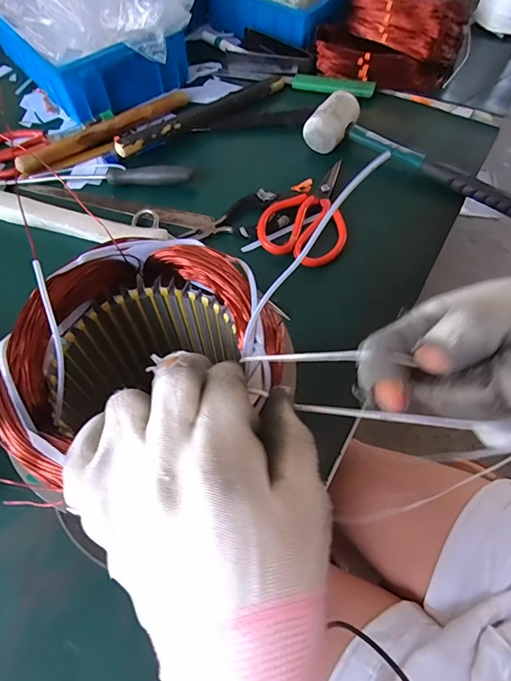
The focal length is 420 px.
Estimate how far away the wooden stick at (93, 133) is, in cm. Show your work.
Opposite edges: (17, 171), (189, 100)
Real size parallel to the image plane ≈ 24.6 cm
Size in pixels = √((189 - 17)² + (171 - 100)²) = 186 px
Depth = focal length · real size / size in pixels = 420 · 24.6 / 186 = 55.5 cm
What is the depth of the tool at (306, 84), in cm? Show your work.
Opposite edges: (221, 73), (375, 93)
Real size parallel to the image plane ≈ 22.5 cm
Size in pixels = √((375 - 221)² + (93 - 73)²) = 155 px
Depth = focal length · real size / size in pixels = 420 · 22.5 / 155 = 61.0 cm
